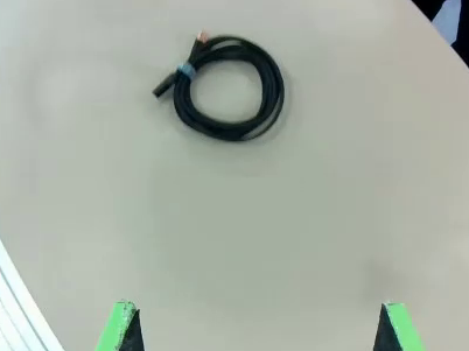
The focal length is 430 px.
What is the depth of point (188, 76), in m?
0.461
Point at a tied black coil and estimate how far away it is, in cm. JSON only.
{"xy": [218, 49], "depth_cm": 46.3}
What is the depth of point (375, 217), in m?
0.456
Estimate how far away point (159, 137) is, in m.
0.473
